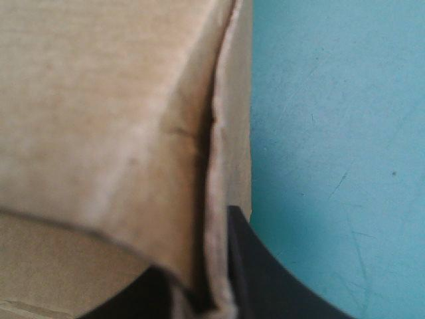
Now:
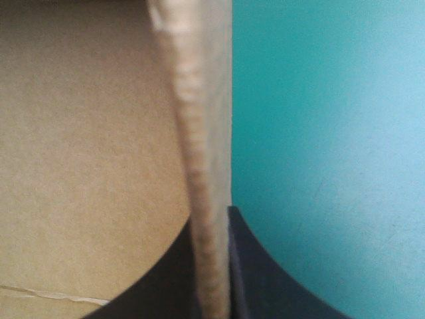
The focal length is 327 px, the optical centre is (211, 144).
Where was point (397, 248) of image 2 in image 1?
[319, 77]
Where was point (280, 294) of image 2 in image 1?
on the gripper
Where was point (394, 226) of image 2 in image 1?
[317, 54]
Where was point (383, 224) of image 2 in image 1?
[306, 54]
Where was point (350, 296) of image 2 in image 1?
[268, 134]
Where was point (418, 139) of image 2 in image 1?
out of view
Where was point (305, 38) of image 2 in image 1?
out of view
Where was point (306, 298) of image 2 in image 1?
on the gripper
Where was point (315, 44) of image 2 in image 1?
out of view
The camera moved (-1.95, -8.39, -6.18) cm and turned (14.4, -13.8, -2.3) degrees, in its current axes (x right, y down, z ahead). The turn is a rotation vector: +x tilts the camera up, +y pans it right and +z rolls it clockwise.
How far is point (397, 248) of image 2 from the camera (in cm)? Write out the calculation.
Match in image 1: (319, 77)
Lens distortion: small
With the camera's turn undone = (319, 77) rotated by (-14.4, 13.8, 2.3) degrees = (414, 164)
Shift in y = 164 - 248 = -84 px
Pixels from centre = 164 - 144 = 20 px
Depth = (focal length × move down - pixels from centre × move ahead) / shift = (327 × (-8.39) - 20 × (-6.18)) / (-84) = (-2743.53 - (-123.6)) / (-84) = -2619.93 / (-84) = 31.2 cm
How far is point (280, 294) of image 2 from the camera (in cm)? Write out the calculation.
Match in image 1: it moves with the camera, so can't triangulate
Depth by eye ≈ 6.8 cm
